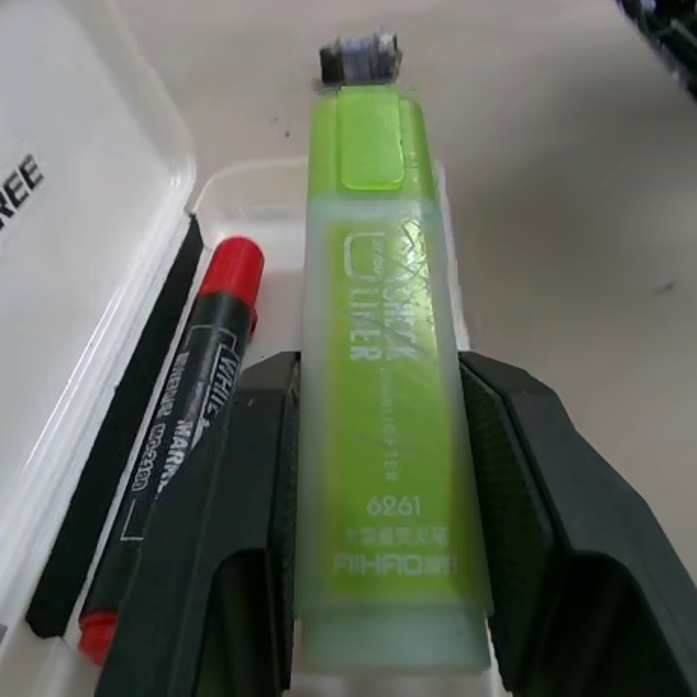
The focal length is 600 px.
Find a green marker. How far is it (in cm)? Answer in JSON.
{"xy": [391, 571], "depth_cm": 7.3}
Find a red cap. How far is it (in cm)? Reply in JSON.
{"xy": [99, 625], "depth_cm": 10.9}
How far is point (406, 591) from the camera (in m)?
0.07
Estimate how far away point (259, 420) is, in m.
0.07
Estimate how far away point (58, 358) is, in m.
0.15
